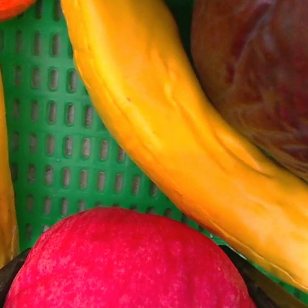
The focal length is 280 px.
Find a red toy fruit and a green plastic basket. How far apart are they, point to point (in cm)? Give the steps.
Red toy fruit: pixel (129, 274), depth ≈ 6.0 cm
Green plastic basket: pixel (61, 160), depth ≈ 10.9 cm
Difference in the image plane ≈ 3.5 cm
Depth difference = 10.9 - 6.0 = 4.9 cm
Total distance = sqrt(difference in the image plane^2 + depth difference^2) = sqrt(3.5^2 + 4.9^2) = 6.0 cm
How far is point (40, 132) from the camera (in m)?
0.107
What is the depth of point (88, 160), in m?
0.109
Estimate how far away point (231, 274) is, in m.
0.068
